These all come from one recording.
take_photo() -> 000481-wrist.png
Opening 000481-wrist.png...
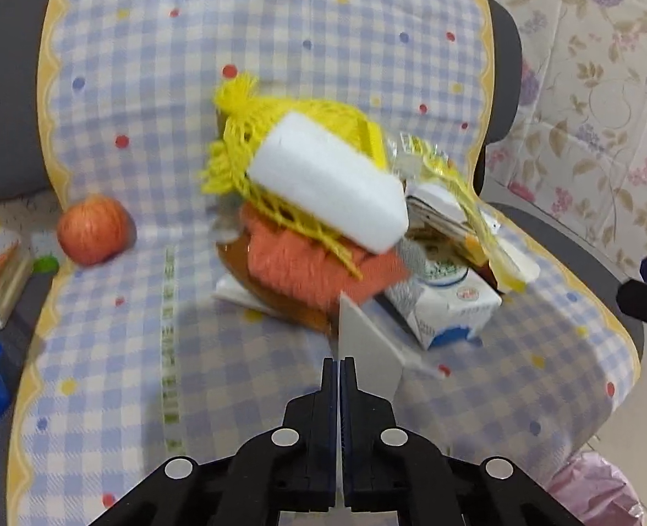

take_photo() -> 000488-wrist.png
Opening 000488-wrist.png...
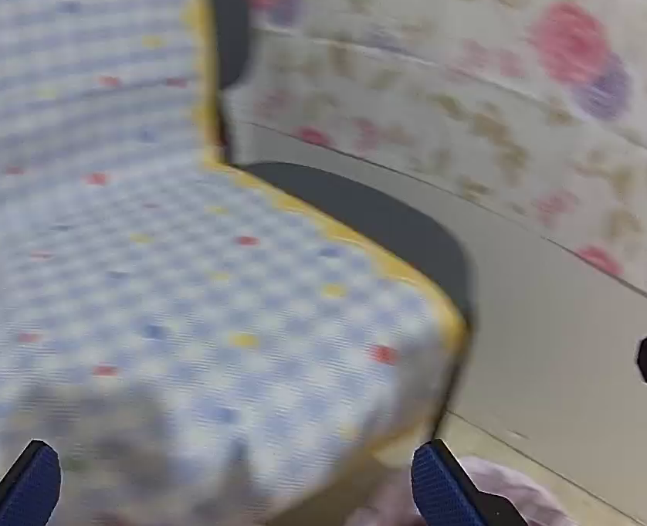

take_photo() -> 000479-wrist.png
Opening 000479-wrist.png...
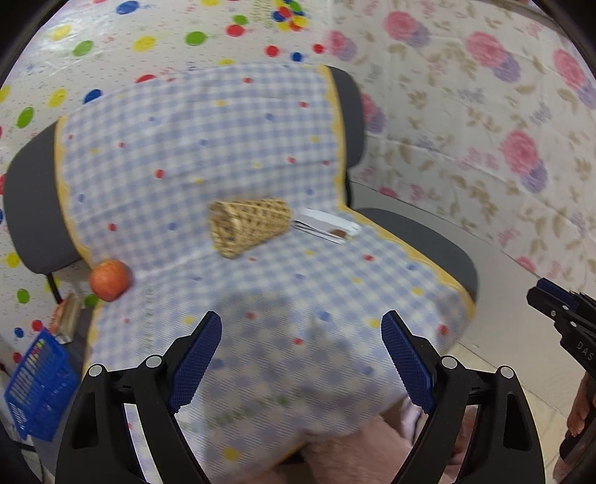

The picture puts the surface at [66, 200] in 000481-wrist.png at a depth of 29.3 cm.
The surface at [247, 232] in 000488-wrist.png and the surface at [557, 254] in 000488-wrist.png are 46.1 cm apart.
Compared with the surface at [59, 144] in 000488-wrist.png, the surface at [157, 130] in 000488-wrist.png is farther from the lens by 8.6 cm.
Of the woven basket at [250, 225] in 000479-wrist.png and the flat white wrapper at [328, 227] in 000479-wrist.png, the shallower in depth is the woven basket.
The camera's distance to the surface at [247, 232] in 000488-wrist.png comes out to 43.8 cm.
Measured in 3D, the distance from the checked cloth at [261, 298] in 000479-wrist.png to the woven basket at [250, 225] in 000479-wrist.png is 11.9 cm.
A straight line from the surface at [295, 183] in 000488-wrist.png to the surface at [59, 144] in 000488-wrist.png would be 26.2 cm long.
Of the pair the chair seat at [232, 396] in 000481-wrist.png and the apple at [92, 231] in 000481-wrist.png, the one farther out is the apple.
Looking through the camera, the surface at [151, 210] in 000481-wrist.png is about 33.9 cm away.
